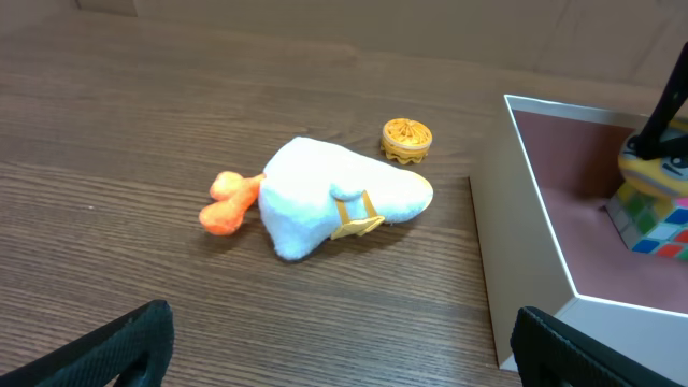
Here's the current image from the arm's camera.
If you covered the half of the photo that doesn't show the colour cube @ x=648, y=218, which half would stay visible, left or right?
Right

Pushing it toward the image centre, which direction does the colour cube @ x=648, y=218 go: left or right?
Left

